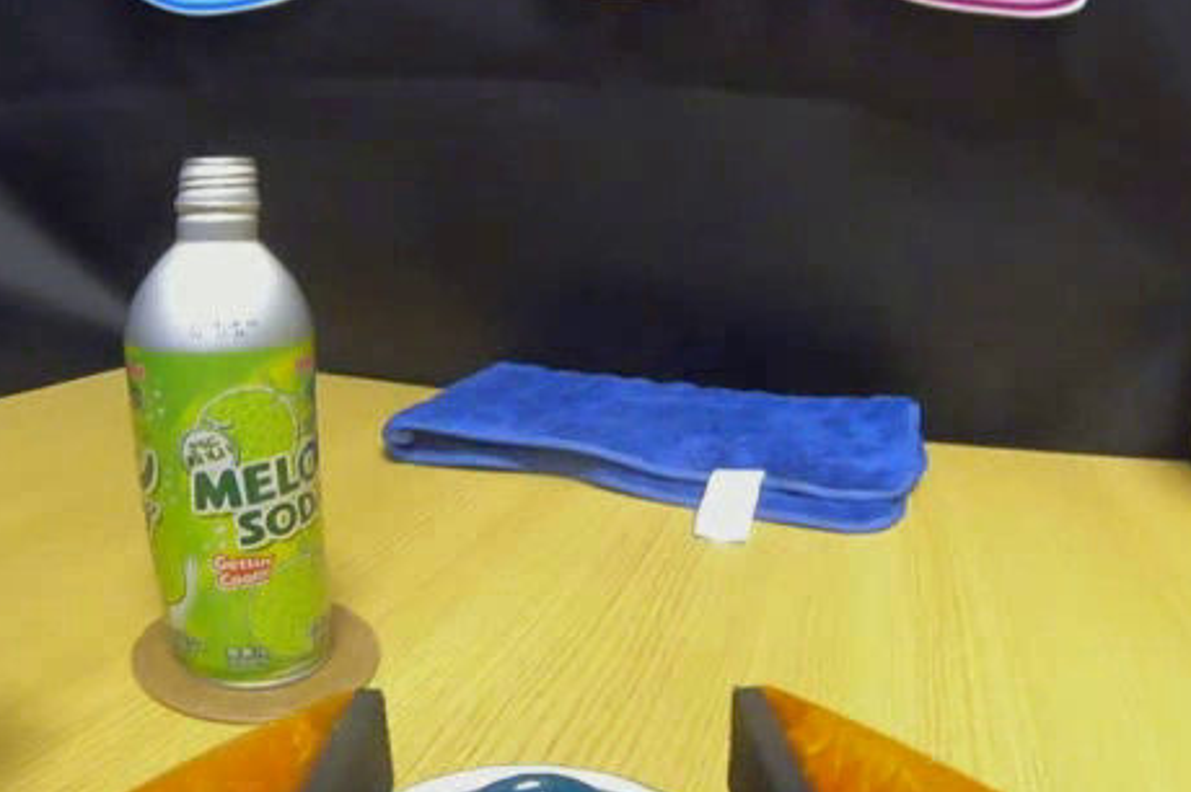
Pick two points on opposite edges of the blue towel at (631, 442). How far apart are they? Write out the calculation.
Physical span ≈ 37.6 cm
Opposite edges: (390, 421), (921, 468)
Span in the image = sqrt((921 - 390)^2 + (468 - 421)^2) = 533 px
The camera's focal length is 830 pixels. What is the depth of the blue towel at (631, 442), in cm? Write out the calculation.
Distance = focal length * physical span / span in the image = 830 * 37.6 / 533 = 58.6 cm
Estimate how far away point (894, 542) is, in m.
0.445
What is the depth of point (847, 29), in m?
0.540
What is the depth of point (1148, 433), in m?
0.571
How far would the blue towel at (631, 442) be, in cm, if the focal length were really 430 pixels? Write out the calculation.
Distance = focal length * physical span / span in the image = 430 * 37.6 / 533 = 30.3 cm
